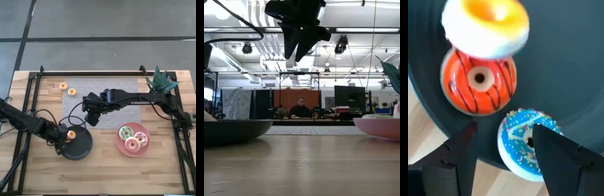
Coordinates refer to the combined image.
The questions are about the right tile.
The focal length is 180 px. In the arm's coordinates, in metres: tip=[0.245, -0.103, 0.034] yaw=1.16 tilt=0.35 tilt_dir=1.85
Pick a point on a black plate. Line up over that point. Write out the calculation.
Black plate: pixel (599, 65)
Spot straight below the gripper: (489, 115)
Error right in the image ≈ 0.114 m
Error up in the image ≈ 0.044 m
Image right, in the arm's axes = (cos(yaw), sin(yaw)) = (cos(1.16), sin(1.16)) = (0.399, 0.917)
Image up, in the arm's axes = (-sin(yaw), cos(yaw)) = (-0.917, 0.399)
Move = error right × image right + error up × image up = 0.114 × (0.399, 0.917) + 0.044 × (-0.917, 0.399) = (0.005, 0.122) m
Goal = tip + move = (0.245, -0.103) + (0.005, 0.122) = (0.250, 0.019) m
Distance to move = √(0.005² + 0.122²) = 0.122 m
Lined up to begin with (within 0.02 m)? 0.122 ≥ 0.02, so no
